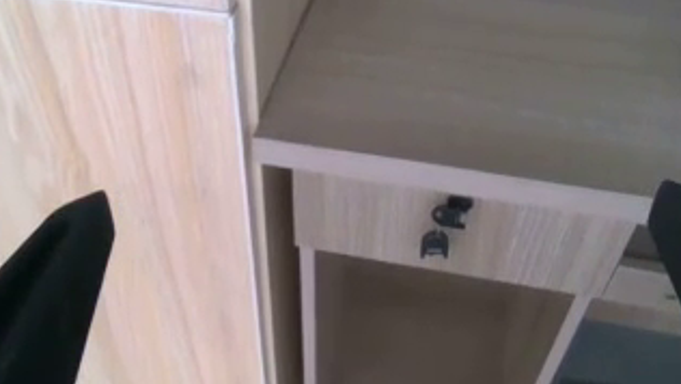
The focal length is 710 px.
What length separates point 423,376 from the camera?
109.9 centimetres

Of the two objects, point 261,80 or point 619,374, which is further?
point 619,374

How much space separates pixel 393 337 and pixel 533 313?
1.013 ft

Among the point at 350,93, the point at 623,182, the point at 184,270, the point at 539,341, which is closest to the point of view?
the point at 623,182

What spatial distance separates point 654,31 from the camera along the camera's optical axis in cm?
70.1

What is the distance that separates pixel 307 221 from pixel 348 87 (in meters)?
0.129

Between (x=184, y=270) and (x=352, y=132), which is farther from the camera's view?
(x=184, y=270)

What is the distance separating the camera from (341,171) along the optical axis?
0.588m

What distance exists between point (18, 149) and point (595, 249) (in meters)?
0.543

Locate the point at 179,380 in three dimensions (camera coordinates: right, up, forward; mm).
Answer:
(-220, -261, 940)

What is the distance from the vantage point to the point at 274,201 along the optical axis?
68.2 centimetres

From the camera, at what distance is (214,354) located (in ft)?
2.832

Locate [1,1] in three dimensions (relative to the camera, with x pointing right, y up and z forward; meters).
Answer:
(-0.264, 0.148, 0.545)

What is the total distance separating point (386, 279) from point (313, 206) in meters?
0.593

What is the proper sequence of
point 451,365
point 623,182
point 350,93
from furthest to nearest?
point 451,365 > point 350,93 > point 623,182

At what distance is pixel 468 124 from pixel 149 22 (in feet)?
0.890

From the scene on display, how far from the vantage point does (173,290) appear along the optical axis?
779 mm

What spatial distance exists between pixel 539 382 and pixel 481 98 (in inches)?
14.27

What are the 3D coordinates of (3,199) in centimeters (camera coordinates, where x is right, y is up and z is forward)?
(-35.9, -0.9, 73.4)

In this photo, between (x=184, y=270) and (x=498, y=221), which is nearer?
(x=498, y=221)

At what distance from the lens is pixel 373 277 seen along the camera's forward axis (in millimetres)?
1212

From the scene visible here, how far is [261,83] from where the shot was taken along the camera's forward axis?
588 millimetres

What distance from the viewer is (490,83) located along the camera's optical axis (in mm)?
641
